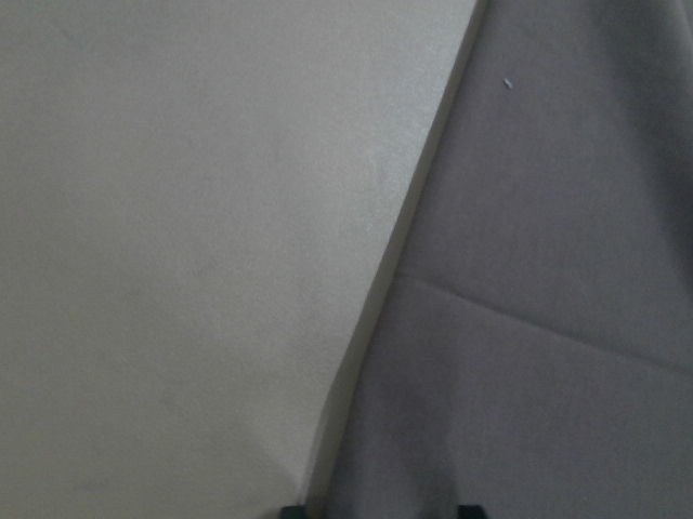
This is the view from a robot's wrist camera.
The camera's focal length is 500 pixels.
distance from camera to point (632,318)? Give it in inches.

8.3 in.

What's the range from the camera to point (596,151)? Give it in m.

0.216 m.

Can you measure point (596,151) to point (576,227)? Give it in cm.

3.7 cm.

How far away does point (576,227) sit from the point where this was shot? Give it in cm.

20.6 cm.

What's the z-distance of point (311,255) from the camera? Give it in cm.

16.5 cm.

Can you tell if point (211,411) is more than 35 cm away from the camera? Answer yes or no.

No.

